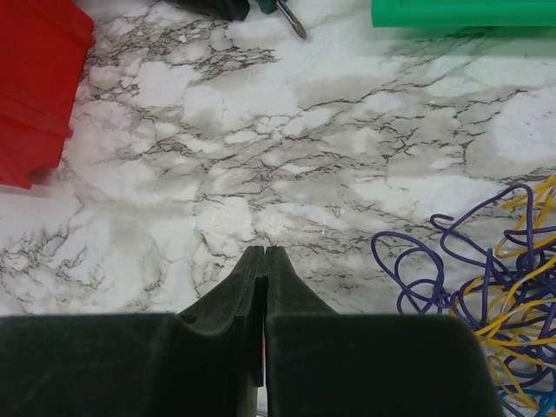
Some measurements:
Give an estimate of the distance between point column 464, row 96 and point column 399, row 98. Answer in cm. 3.5 cm
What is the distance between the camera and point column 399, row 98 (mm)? 203 mm
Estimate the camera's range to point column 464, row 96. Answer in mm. 190 mm
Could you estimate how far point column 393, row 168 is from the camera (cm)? 19.7 cm
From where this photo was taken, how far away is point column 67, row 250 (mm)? 273 mm
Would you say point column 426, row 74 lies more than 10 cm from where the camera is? yes
